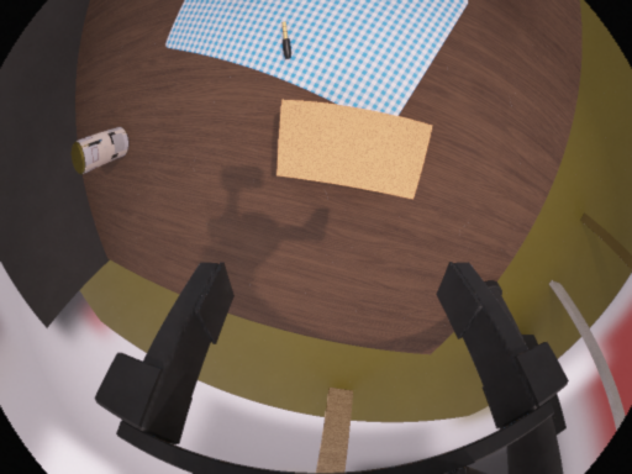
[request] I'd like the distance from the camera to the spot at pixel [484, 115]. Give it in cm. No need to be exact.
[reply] About 22 cm.
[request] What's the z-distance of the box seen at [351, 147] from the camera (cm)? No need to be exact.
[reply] About 22 cm.
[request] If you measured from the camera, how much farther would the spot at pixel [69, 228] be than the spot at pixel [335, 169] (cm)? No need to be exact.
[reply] About 13 cm.
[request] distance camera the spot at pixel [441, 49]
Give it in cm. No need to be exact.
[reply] About 19 cm.
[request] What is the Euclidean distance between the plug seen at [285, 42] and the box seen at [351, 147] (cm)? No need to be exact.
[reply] About 18 cm.
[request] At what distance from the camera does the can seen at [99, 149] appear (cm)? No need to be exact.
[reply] About 25 cm.
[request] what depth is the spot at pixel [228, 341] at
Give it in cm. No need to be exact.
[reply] About 188 cm.
